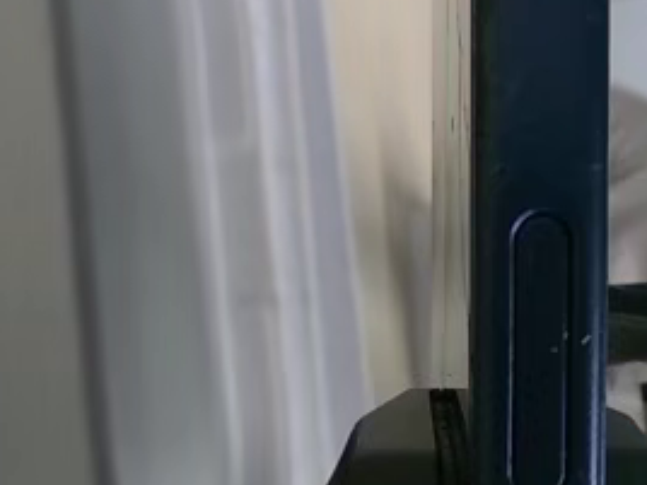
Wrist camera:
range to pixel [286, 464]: 0.205 m.
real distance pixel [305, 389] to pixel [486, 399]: 0.161 m.
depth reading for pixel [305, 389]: 0.221 m.
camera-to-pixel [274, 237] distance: 0.220 m.
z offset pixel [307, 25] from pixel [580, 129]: 0.200 m.
